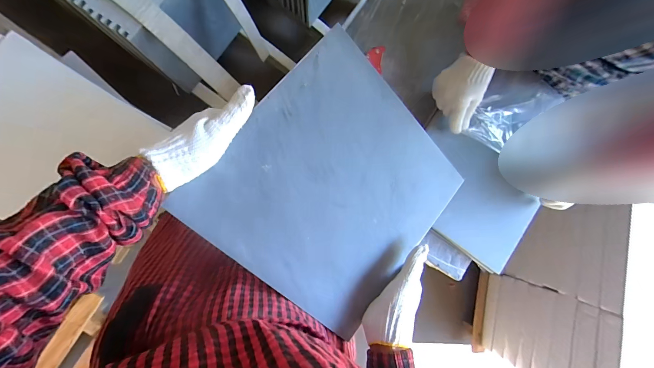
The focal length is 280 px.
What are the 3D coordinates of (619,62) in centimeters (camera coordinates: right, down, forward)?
(53.6, -22.3, 52.2)

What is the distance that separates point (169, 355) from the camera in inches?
7.88

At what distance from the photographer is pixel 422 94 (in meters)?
0.608

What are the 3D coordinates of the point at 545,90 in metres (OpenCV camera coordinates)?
(0.519, -0.223, 0.678)

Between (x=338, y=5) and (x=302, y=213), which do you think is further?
(x=338, y=5)

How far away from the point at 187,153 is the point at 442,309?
1358 millimetres

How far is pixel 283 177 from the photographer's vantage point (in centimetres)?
35.0

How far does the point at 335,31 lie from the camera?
0.362 metres

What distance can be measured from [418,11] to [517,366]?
49.38 inches

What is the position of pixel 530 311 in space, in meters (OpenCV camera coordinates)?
(0.735, 0.461, 1.031)

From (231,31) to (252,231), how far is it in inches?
33.29

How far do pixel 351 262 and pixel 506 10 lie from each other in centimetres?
48.2

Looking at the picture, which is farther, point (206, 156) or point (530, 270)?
point (530, 270)

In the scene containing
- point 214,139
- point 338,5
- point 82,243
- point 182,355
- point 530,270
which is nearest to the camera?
point 182,355

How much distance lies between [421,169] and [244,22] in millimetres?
688

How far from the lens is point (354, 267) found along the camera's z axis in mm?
388

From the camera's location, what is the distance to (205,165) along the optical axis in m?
0.293

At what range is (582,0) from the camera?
39.8cm

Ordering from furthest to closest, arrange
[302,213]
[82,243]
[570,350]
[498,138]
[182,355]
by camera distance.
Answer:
1. [570,350]
2. [498,138]
3. [302,213]
4. [82,243]
5. [182,355]

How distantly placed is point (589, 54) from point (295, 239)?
535 millimetres

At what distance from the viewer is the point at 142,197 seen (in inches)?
10.07

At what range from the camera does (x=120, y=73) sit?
1077mm

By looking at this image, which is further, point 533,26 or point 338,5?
point 338,5
